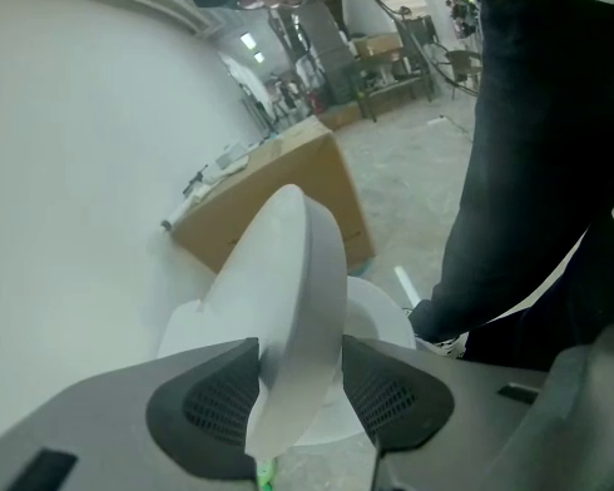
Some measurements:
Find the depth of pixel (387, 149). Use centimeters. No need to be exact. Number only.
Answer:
165
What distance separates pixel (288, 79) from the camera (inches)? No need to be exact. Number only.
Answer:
127
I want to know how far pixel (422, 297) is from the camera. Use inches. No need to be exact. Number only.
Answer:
28
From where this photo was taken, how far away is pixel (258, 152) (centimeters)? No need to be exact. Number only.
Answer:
91
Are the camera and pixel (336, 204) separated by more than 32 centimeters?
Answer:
Yes
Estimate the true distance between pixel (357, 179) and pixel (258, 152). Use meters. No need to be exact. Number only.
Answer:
0.91
